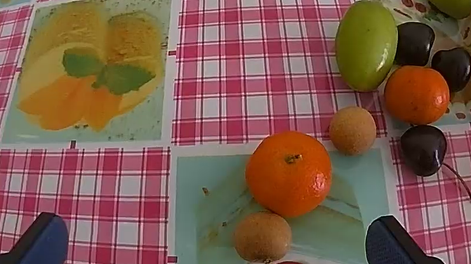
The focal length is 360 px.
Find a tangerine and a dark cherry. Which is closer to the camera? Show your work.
Tangerine: pixel (290, 167), depth ≈ 15.3 cm
Dark cherry: pixel (453, 64), depth ≈ 17.9 cm
Compare the depths: 15.3 < 17.9
Closer: tangerine
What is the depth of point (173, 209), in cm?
18.4
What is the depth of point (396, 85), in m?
0.17
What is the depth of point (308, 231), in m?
0.17
